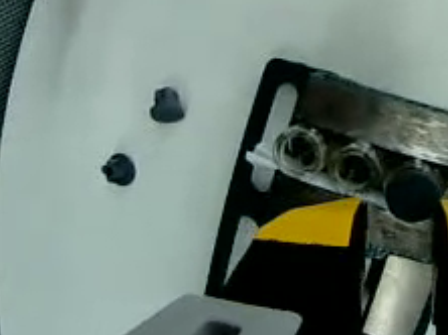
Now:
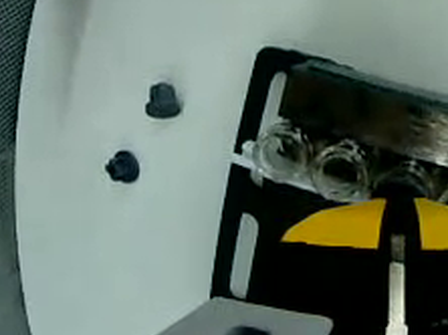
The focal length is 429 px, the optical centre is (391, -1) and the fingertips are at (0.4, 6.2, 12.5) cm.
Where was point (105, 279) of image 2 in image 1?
[90, 282]
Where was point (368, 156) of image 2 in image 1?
[379, 155]
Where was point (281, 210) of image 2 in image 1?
[271, 212]
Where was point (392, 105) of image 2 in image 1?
[399, 111]
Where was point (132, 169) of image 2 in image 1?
[128, 171]
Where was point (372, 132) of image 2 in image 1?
[381, 134]
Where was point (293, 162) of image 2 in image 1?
[306, 162]
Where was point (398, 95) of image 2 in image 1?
[404, 102]
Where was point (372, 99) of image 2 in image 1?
[381, 105]
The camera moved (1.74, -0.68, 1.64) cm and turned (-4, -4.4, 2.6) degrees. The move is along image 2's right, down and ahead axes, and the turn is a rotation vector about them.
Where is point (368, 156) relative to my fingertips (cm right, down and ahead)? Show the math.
Match in image 1: (379, 155)
Lens distortion: small
Without the rotation = (379, 155) rotated by (4, 4.4, -2.6) degrees = (418, 122)
Parallax in x = 418 - 368 = 50 px
Pixels from centre = 418 - 391 = 27 px
Depth = (focal length × move right - pixels from centre × move ahead) / parallax = (429 × 1.74 - 27 × 1.64) / 50 = (746.46 - 44.28) / 50 = 702.18 / 50 = 14.0 cm
Right of the camera ≈ -0.8 cm
Down from the camera ≈ 5.4 cm
From the fingertips = (right, down, depth) - fingertips = (-0.8, 5.4, 14.0) - (0.4, 6.2, 12.5) = (-1.2, -0.8, 1.5) cm
Between the fingers? maybe
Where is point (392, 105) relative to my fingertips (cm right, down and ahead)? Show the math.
Match in image 1: (399, 111)
Lens distortion: small
Without the rotation = (399, 111) rotated by (4, 4.4, -2.6) degrees = (436, 79)
Parallax in x = 436 - 392 = 44 px
Pixels from centre = 436 - 391 = 45 px
Depth = (focal length × move right - pixels from centre × move ahead) / parallax = (429 × 1.74 - 45 × 1.64) / 44 = (746.46 - 73.8) / 44 = 672.66 / 44 = 15.3 cm
Right of the camera = (x - centre x) × depth / focal length = (392 - 391) × 15.3 / 429 = 0.0 cm
Down from the camera = (y - centre y) × depth / focal length = (105 - (-1)) × 15.3 / 429 = 3.8 cm
From the fingertips = (right, down, depth) - fingertips = (0.0, 3.8, 15.3) - (0.4, 6.2, 12.5) = (-0.4, -2.4, 2.8) cm
Between the fingers? no
